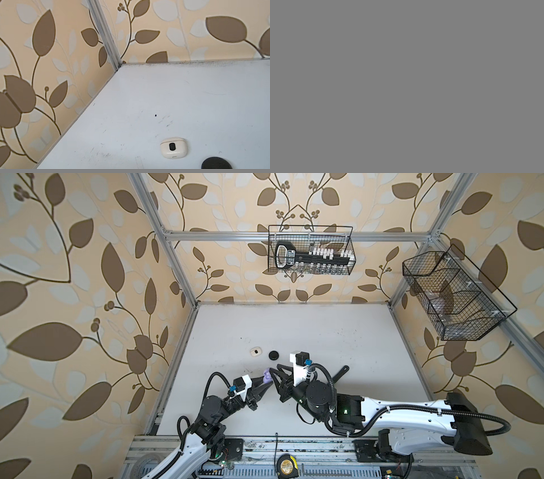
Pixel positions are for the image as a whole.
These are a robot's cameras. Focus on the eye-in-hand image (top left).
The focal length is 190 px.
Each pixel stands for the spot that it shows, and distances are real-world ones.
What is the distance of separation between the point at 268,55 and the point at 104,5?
0.55 metres

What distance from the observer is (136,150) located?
1.550 feet

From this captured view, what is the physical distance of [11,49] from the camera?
0.51 metres

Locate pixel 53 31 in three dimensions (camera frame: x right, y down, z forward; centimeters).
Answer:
(-28.8, -17.8, 63.2)

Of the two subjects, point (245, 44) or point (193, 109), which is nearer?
point (193, 109)

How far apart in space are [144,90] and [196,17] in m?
0.26

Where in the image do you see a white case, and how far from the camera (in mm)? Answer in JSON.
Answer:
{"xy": [173, 148], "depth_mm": 426}

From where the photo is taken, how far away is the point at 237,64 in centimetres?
62.5

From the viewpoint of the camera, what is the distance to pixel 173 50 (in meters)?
0.75

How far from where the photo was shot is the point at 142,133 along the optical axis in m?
0.51

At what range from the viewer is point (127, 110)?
0.60 m

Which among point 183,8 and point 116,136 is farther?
point 183,8

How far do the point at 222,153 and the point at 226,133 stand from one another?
2.00 inches

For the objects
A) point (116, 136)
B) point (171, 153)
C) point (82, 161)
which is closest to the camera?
point (171, 153)

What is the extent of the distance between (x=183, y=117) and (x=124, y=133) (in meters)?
0.16

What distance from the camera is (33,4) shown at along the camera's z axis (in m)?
0.56

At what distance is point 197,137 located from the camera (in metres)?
0.46

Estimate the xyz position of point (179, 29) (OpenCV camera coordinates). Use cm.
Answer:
(13.9, -17.0, 69.3)
